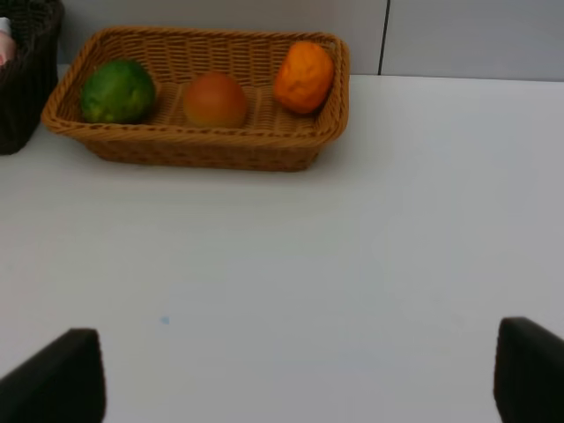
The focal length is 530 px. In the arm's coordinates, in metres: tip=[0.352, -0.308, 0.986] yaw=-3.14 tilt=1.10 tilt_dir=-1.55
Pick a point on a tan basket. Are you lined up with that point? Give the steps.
Tan basket: pixel (204, 148)
Spot straight below the gripper: below the image
Offset right in the image ≈ -0.089 m
Offset up in the image ≈ 0.336 m
Image right, in the arm's axes = (cos(yaw), sin(yaw)) = (cos(-3.14), sin(-3.14)) = (-1.000, -0.002)
Image up, in the arm's axes = (-sin(yaw), cos(yaw)) = (0.002, -1.000)
Move = offset right × image right + offset up × image up = -0.089 × (-1.000, -0.002) + 0.336 × (0.002, -1.000) = (0.090, -0.336) m
Goal = tip + move = (0.352, -0.308) + (0.090, -0.336) = (0.442, -0.644) m
Distance to move = √(0.090² + (-0.336)²) = 0.348 m
Lined up (within 0.02 m)? 0.348 ≥ 0.02, so no
